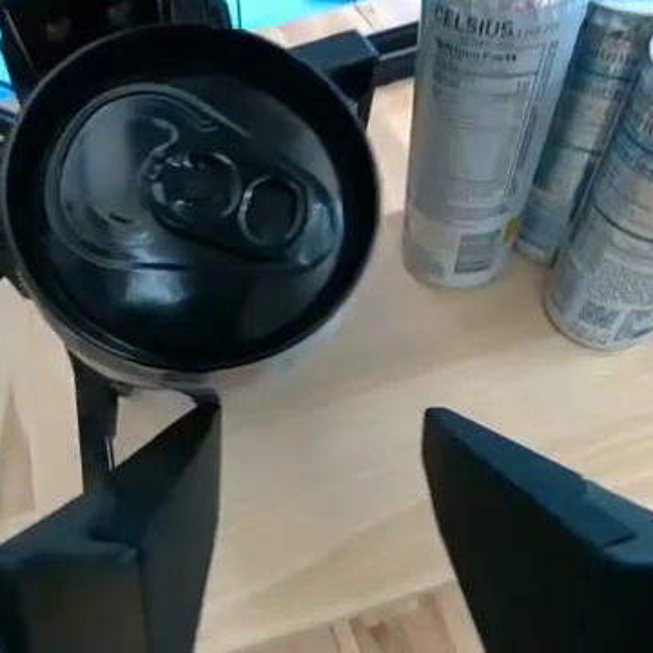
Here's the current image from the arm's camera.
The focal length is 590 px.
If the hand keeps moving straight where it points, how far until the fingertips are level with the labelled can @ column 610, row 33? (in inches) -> It's 5.4 inches.
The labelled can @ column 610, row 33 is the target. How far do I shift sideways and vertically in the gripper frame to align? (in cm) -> It's 10.7 centimetres to the right and 8.1 centimetres up in the gripper's frame.
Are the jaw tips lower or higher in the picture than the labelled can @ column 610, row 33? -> In the picture, the jaw tips appear lower than the labelled can @ column 610, row 33.
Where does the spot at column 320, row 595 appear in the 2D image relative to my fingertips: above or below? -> In the 2D image, the spot at column 320, row 595 is below the fingertips.
